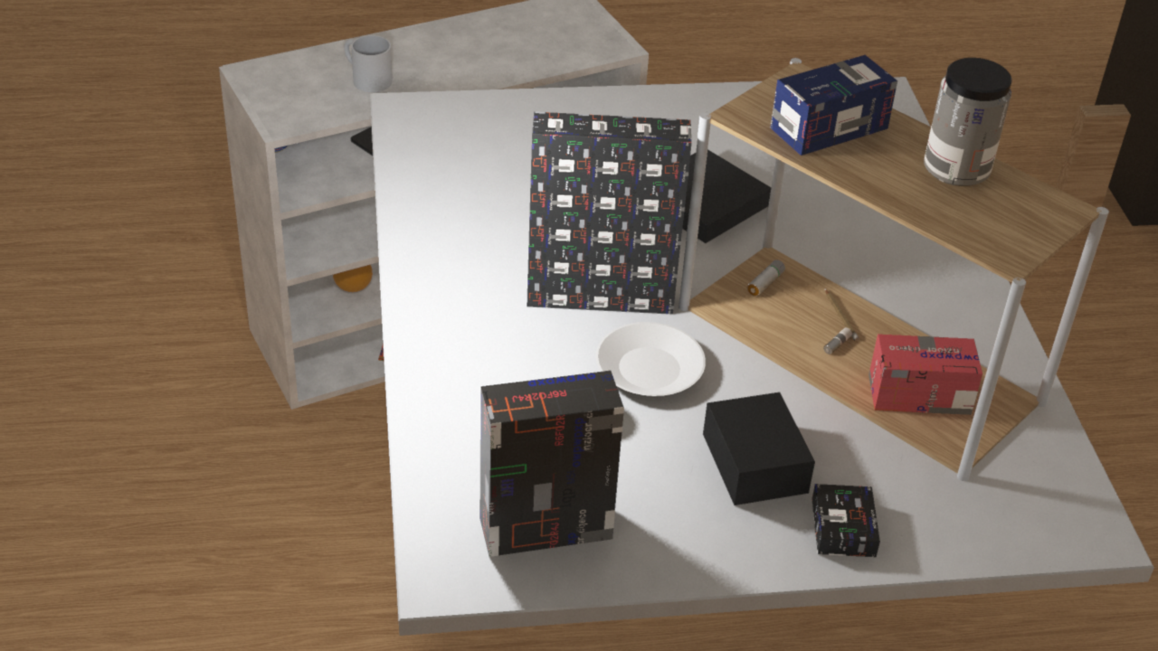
The scene depth at the battery at pixel column 765, row 278 is 2.30 metres.
The pencil at pixel column 841, row 315 lies at a distance from the point at column 689, row 181 of about 0.34 metres.
Judging by eye, the pencil at pixel column 841, row 315 is 2.26 metres from the camera.
Between the point at column 994, row 258 and the point at column 526, row 368, the object deeper in the scene is the point at column 526, row 368.
Of the box at pixel column 606, row 212 and the point at column 307, row 582, the more distant from the viewpoint is the point at column 307, row 582.
Seen from the camera, the point at column 938, row 240 lies at a depth of 1.90 metres.
